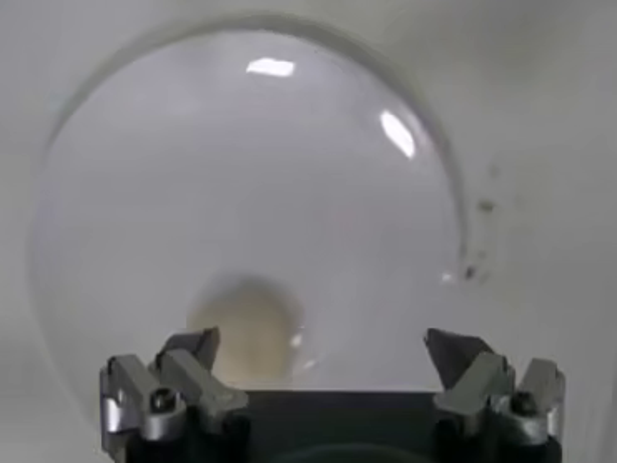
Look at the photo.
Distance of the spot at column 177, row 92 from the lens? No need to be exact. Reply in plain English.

It's 0.38 m away.

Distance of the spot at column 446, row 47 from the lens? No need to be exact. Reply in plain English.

It's 0.43 m away.

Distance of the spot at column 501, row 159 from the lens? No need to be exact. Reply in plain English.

It's 0.44 m away.

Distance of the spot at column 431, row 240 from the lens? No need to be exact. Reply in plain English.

It's 0.43 m away.

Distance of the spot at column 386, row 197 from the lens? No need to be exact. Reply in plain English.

It's 0.42 m away.

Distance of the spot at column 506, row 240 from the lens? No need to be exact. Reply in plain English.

It's 0.44 m away.

